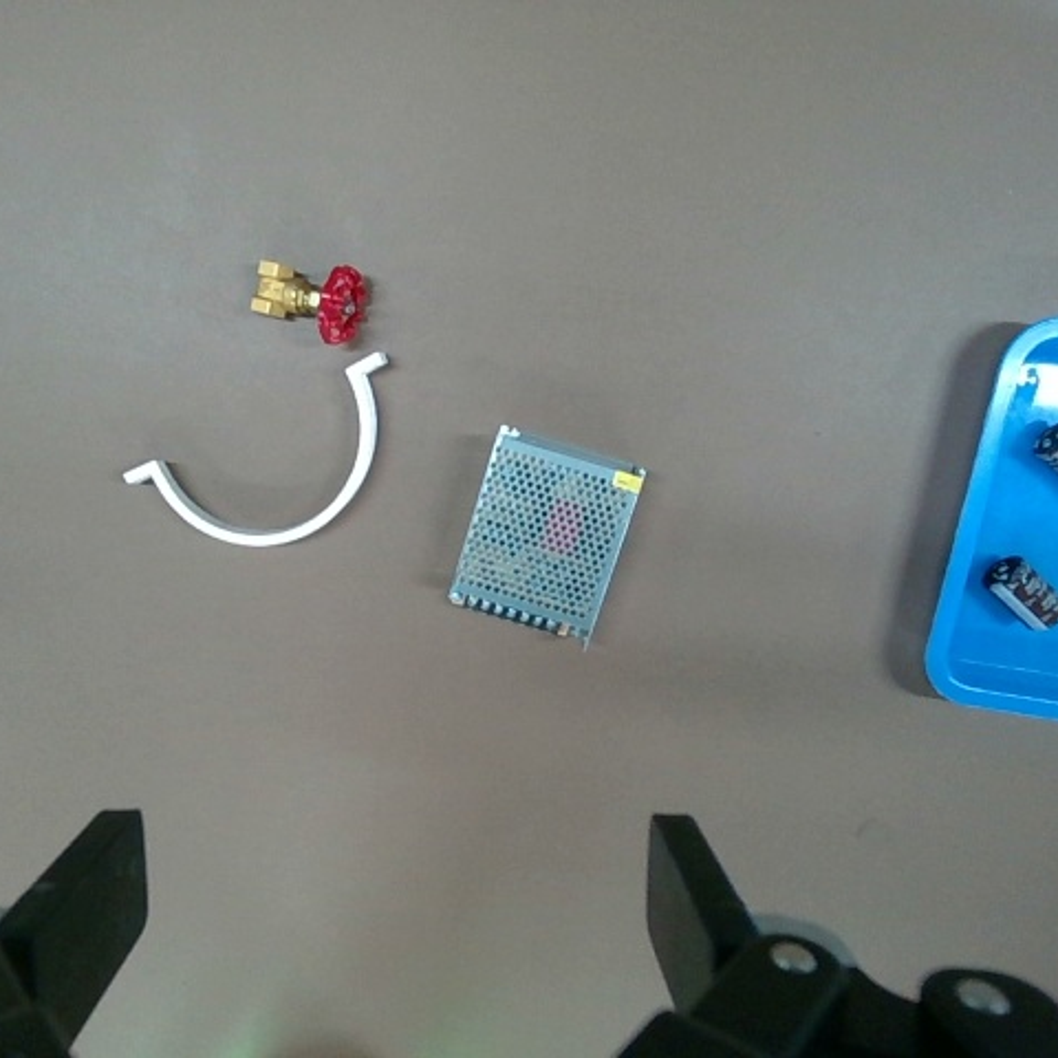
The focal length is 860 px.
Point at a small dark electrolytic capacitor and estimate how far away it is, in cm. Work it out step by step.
Position in the image: (1012, 583)
Edge pixels: (995, 563), (1054, 622)
Span in the image = √((1054 - 995)² + (622 - 563)²) = 83 px
Physical span ≈ 5.6 cm
Depth = focal length × physical span / span in the image = 860 × 5.6 / 83 = 58.0 cm
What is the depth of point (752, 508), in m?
0.598
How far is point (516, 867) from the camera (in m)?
0.651
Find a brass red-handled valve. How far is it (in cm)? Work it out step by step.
Position in the image: (338, 303)
Edge pixels: (259, 289), (365, 309)
Span in the image = √((365 - 259)² + (309 - 289)²) = 108 px
Physical span ≈ 7.2 cm
Depth = focal length × physical span / span in the image = 860 × 7.2 / 108 = 57.3 cm
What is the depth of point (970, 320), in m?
0.571
